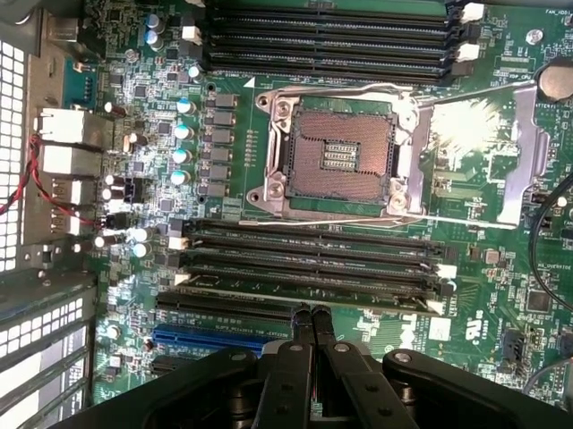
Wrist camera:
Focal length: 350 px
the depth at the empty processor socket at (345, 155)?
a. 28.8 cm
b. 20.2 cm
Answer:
b
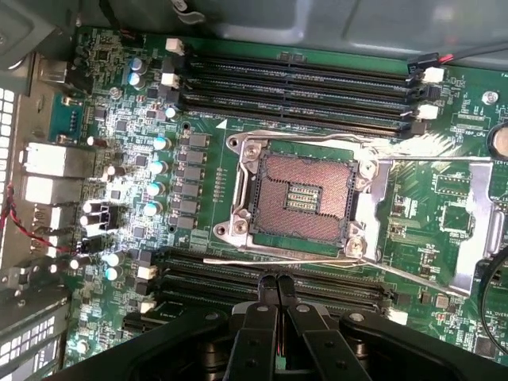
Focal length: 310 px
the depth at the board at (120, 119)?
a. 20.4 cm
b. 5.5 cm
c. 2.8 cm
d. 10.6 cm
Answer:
a
